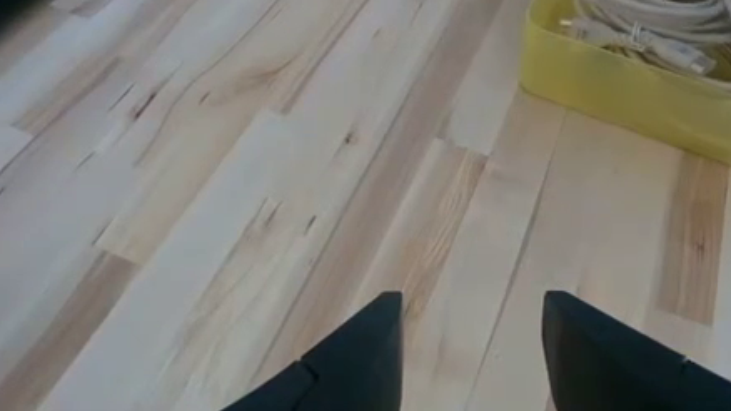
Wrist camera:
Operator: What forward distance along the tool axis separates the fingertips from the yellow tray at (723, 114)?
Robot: Estimated 30.1cm.
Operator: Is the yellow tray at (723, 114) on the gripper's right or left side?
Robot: Going by the photo, right.
